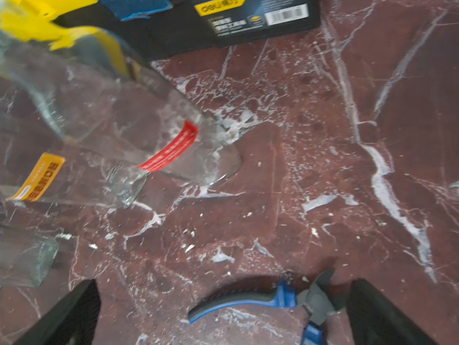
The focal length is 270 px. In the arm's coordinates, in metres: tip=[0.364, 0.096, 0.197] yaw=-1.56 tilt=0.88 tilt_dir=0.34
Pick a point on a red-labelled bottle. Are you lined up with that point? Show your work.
Red-labelled bottle: pixel (134, 119)
Where the gripper would land if lowered vertically: (292, 265)
Gap right in the picture ≈ -0.068 m
Gap up in the picture ≈ 0.084 m
Picture right, in the arm's axes = (cos(yaw), sin(yaw)) = (cos(-1.56), sin(-1.56)) = (0.011, -1.000)
Picture up, in the arm's axes = (-sin(yaw), cos(yaw)) = (1.000, 0.011)
Move = gap right × picture right + gap up × picture up = -0.068 × (0.011, -1.000) + 0.084 × (1.000, 0.011) = (0.083, 0.069) m
New position = tip + move = (0.364, 0.096) + (0.083, 0.069) = (0.447, 0.165) m
Distance to move = √(0.083² + 0.069²) = 0.108 m
Lined up (within 0.02 m)? 0.108 ≥ 0.02, so no
